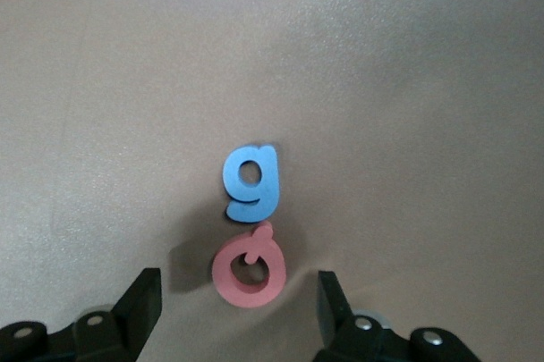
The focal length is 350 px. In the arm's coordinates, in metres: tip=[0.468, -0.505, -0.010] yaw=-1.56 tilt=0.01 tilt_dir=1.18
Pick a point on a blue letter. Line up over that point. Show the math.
Blue letter: pixel (256, 199)
Where the gripper would land: (238, 293)
Error right in the image: about 0.010 m
Error up in the image: about 0.047 m
Image right, in the arm's axes = (cos(yaw), sin(yaw)) = (cos(-1.56), sin(-1.56)) = (0.011, -1.000)
Image up, in the arm's axes = (-sin(yaw), cos(yaw)) = (1.000, 0.011)
Move = error right * image right + error up * image up = 0.010 * (0.011, -1.000) + 0.047 * (1.000, 0.011) = (0.047, -0.009) m
New position = tip + move = (0.468, -0.505) + (0.047, -0.009) = (0.515, -0.514) m
Distance to move = sqrt(0.047^2 + (-0.009)^2) = 0.048 m
Lined up before the move (within 0.02 m)? 0.048 >= 0.02, so no
